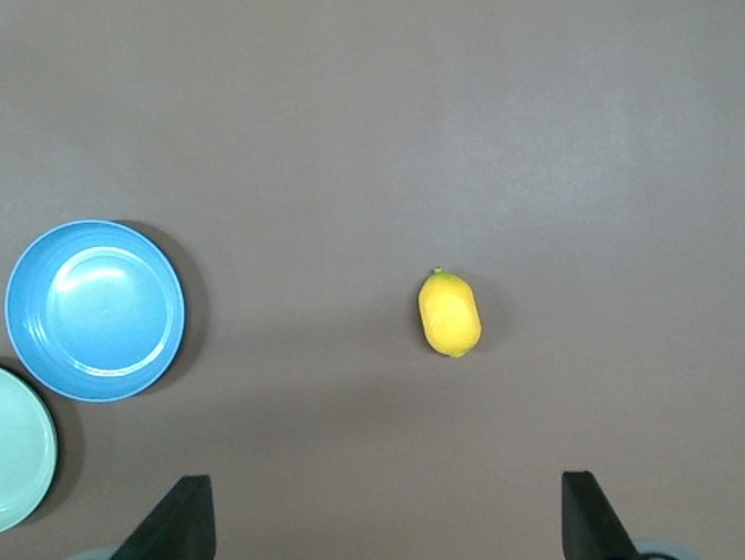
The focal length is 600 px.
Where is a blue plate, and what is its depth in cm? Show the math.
Location: (95, 312)
Edge pixels: (95, 221), (95, 401)
Apparent size = 401 - 221 = 180 px
Physical size: about 19.4 cm
Depth = focal length * physical size / apparent size = 600 * 19.4 / 180 = 64.7 cm
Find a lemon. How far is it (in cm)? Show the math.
Location: (446, 301)
Edge pixels: (438, 269), (459, 356)
Apparent size = sqrt((459 - 438)^2 + (356 - 269)^2) = 89 px
Physical size: about 8.9 cm
Depth = focal length * physical size / apparent size = 600 * 8.9 / 89 = 60.0 cm
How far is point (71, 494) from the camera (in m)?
0.669
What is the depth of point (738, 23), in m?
0.610
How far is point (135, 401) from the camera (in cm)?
65.9
